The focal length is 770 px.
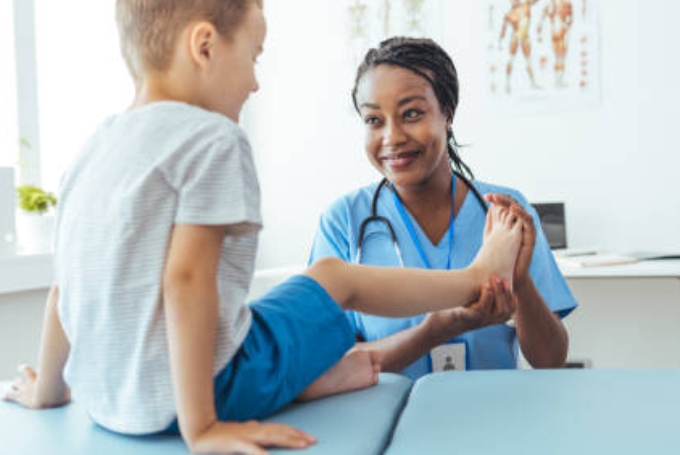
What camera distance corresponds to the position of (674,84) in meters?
2.63

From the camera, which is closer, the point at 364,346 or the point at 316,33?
the point at 364,346

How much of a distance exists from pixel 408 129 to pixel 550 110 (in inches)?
64.5

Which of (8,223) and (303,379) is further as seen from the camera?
(8,223)

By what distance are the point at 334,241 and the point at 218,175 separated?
661mm

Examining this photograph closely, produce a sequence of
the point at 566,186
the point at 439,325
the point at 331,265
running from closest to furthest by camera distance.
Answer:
the point at 331,265, the point at 439,325, the point at 566,186

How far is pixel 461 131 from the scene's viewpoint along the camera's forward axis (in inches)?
116

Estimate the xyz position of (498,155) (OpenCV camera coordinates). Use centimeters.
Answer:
(60, -27, 289)

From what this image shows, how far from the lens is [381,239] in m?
1.38

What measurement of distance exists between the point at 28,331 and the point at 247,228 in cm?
192

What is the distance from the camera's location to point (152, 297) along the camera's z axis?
0.75 meters

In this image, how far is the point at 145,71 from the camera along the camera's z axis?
86 cm

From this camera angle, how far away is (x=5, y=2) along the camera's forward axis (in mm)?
2523

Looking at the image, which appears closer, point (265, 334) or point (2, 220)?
point (265, 334)

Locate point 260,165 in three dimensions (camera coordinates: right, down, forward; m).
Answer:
(-0.33, -0.26, 3.27)

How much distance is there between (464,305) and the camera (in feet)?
3.66

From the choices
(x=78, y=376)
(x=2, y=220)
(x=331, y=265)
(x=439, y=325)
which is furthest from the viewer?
(x=2, y=220)

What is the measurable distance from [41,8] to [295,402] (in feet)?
7.49

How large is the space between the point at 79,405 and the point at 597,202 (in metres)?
2.21

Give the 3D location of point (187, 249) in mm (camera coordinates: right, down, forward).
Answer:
(-142, 20, 736)

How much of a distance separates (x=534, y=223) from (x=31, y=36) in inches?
76.7

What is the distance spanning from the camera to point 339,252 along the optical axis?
1396mm

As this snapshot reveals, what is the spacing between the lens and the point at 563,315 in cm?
138
